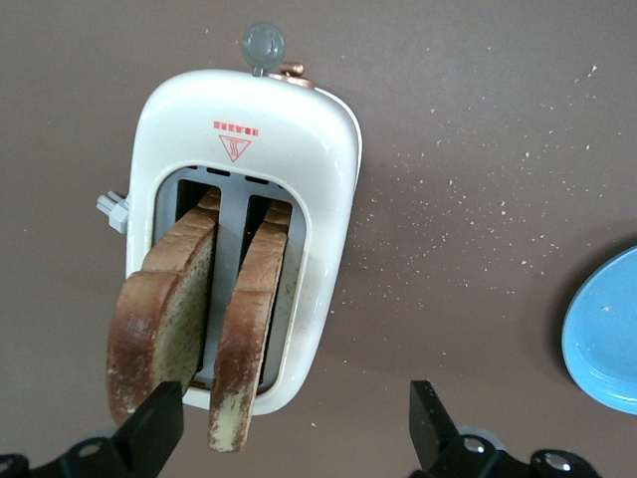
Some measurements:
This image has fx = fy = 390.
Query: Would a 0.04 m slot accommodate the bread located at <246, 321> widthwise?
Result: yes
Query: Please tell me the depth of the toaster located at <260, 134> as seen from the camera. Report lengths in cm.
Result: 19.9 cm
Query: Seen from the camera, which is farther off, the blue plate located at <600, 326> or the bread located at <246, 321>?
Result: the blue plate
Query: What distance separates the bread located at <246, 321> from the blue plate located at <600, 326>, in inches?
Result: 15.2 in
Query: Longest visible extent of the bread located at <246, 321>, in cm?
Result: 12.7 cm
